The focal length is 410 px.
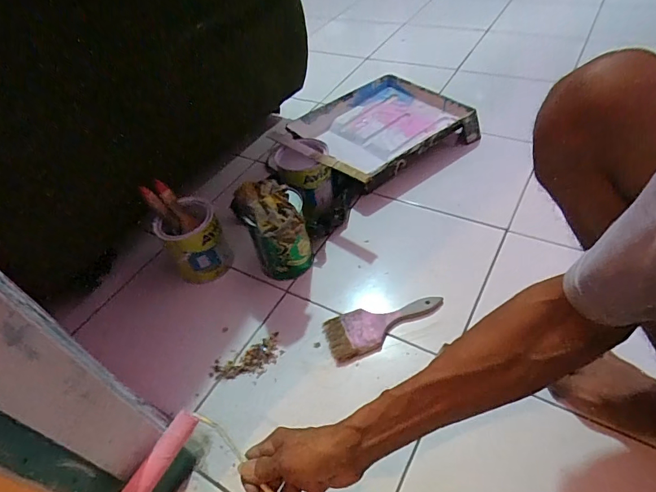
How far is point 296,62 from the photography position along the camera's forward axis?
3.427 ft

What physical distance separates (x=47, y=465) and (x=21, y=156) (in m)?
0.496

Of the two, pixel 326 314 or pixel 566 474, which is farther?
pixel 326 314

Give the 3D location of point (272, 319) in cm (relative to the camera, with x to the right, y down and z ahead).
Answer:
(-9.2, 12.3, 69.4)

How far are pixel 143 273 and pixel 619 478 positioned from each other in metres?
0.800

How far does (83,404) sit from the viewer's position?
0.375 m

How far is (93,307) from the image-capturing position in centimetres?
79.4

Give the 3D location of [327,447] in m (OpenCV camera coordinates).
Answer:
(0.000, 0.194, 0.397)

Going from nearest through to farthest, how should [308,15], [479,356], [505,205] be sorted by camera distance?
[479,356], [505,205], [308,15]

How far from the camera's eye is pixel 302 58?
1049 mm

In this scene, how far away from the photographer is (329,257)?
30.04 inches

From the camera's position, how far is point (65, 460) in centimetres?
38.0

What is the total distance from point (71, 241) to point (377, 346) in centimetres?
56.9

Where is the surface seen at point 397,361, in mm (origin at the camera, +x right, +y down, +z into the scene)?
(103, 171, 615)

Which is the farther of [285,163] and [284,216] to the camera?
[285,163]

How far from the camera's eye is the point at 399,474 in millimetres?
525

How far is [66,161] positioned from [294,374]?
1.640 ft

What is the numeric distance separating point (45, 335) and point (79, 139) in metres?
0.436

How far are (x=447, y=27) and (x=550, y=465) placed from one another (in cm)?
162.2

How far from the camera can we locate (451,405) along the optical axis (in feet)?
1.275

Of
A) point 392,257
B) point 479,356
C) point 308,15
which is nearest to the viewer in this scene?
point 479,356

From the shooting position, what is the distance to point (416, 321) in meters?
0.658

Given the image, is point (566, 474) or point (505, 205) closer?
point (566, 474)
